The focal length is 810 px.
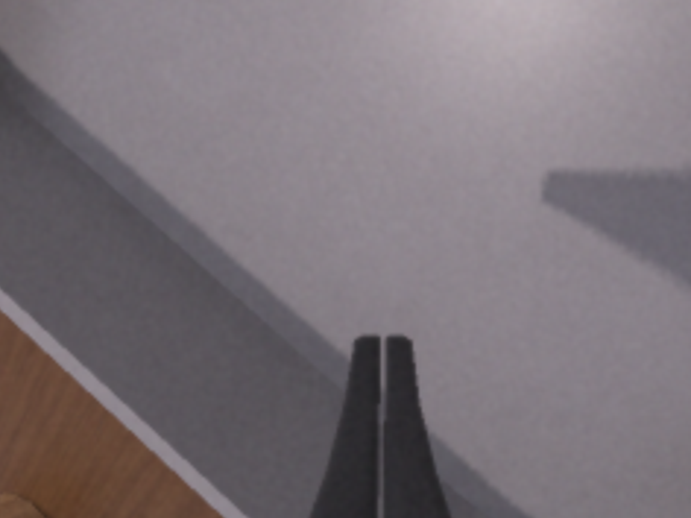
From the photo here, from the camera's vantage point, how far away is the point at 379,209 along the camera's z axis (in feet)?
0.577

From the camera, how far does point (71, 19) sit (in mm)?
192

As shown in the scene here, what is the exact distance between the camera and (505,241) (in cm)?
16.5

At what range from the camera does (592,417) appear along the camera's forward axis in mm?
175

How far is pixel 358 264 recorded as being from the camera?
0.186m

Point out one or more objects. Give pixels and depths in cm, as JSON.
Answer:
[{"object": "tray", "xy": [505, 65], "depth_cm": 14.6}]

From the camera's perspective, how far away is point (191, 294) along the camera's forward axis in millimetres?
203

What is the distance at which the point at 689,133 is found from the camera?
13.7 cm

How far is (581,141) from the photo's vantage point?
0.147 m
